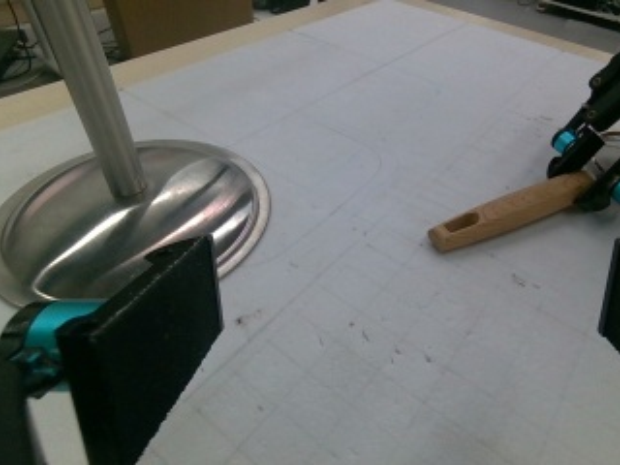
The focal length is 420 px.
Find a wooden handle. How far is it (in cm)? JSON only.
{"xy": [543, 198], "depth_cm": 25.5}
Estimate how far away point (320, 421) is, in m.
0.167
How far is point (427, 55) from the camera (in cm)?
45.0
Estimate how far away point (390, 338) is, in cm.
19.7
